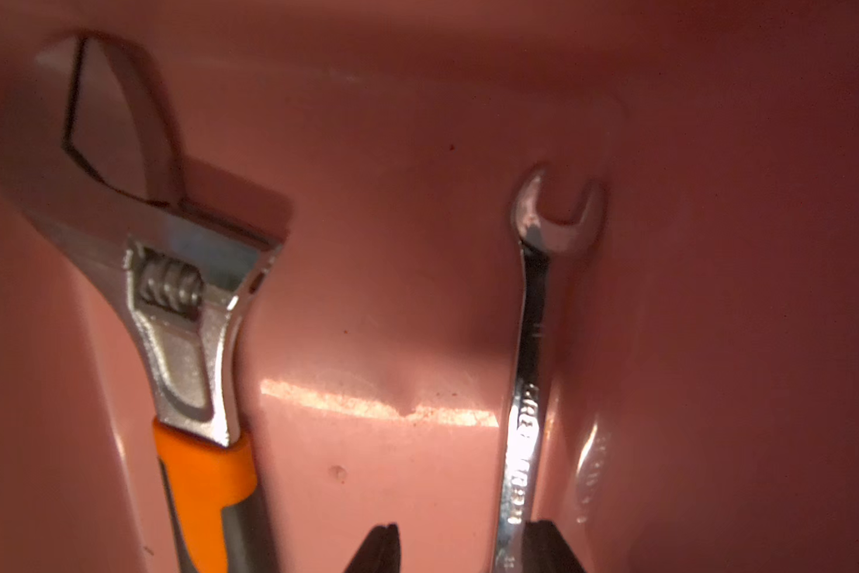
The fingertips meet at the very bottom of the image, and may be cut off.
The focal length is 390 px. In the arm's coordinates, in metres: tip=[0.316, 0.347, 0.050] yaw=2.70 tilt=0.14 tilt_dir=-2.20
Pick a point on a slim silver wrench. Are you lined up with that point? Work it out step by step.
Slim silver wrench: at (523, 409)
Where the gripper would land: (462, 477)
Error right in the picture ≈ 0.018 m
Error up in the picture ≈ 0.024 m
Picture right, in the arm's axes = (cos(yaw), sin(yaw)) = (cos(2.70), sin(2.70)) = (-0.904, 0.427)
Picture up, in the arm's axes = (-sin(yaw), cos(yaw)) = (-0.427, -0.904)
Move = error right × picture right + error up × picture up = 0.018 × (-0.904, 0.427) + 0.024 × (-0.427, -0.904) = (-0.027, -0.014) m
Goal = tip + move = (0.316, 0.347) + (-0.027, -0.014) = (0.289, 0.333) m
Length of the move = √((-0.027)² + (-0.014)²) = 0.030 m
Lined up (within 0.02 m)? 0.030 ≥ 0.02, so no
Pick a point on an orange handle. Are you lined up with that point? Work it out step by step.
Orange handle: at (205, 502)
Where the gripper would land: (462, 477)
Error right in the picture ≈ -0.070 m
Error up in the picture ≈ 0.006 m (as if seen from straight overhead; perspective puts the point's pixel below the landing spot)
Picture right, in the arm's axes = (cos(yaw), sin(yaw)) = (cos(2.70), sin(2.70)) = (-0.904, 0.427)
Picture up, in the arm's axes = (-sin(yaw), cos(yaw)) = (-0.427, -0.904)
Move = error right × picture right + error up × picture up = -0.070 × (-0.904, 0.427) + 0.006 × (-0.427, -0.904) = (0.061, -0.035) m
Goal = tip + move = (0.316, 0.347) + (0.061, -0.035) = (0.377, 0.312) m
Length of the move = √(0.061² + (-0.035)²) = 0.070 m
Lined up (within 0.02 m)? 0.070 ≥ 0.02, so no
